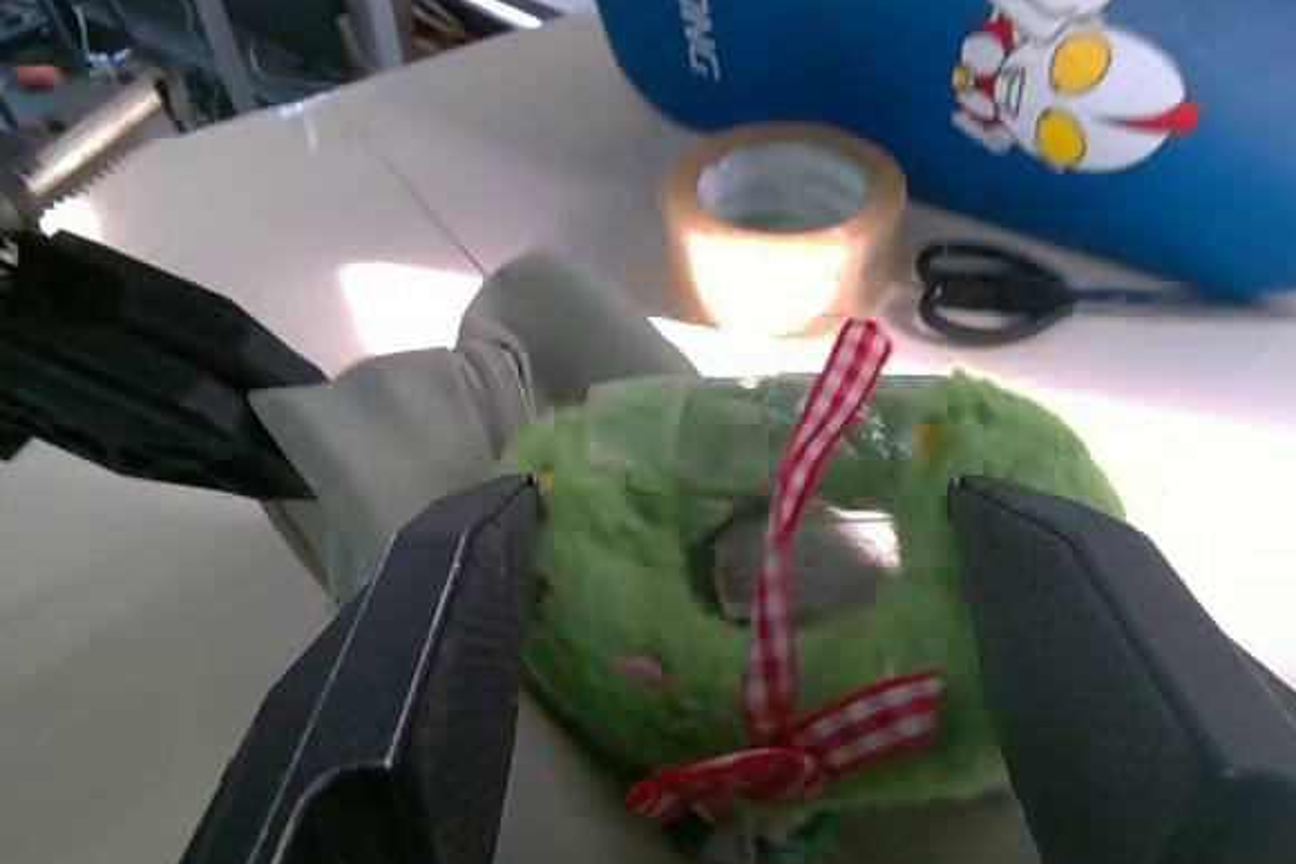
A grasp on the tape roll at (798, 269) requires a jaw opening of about 9 centimeters.
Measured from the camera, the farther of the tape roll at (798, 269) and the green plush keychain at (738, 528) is the tape roll.
